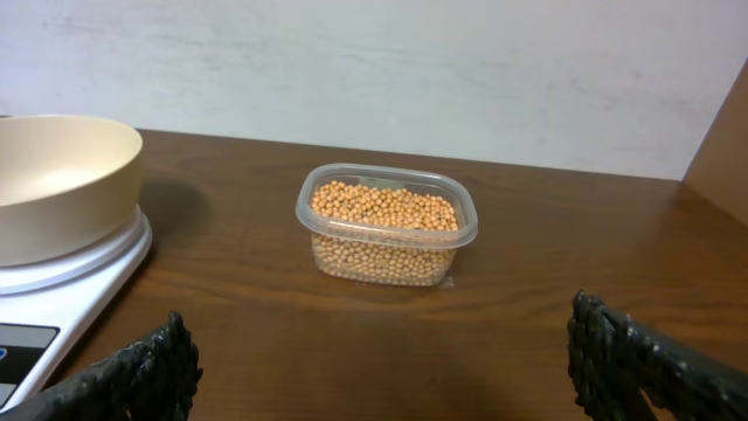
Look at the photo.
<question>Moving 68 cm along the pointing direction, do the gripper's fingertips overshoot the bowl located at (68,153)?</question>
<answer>Yes.</answer>
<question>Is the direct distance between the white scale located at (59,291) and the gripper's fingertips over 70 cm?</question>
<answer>No.</answer>
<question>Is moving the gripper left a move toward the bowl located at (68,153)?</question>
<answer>Yes.</answer>
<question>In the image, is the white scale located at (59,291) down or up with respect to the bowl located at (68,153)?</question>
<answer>Down.</answer>
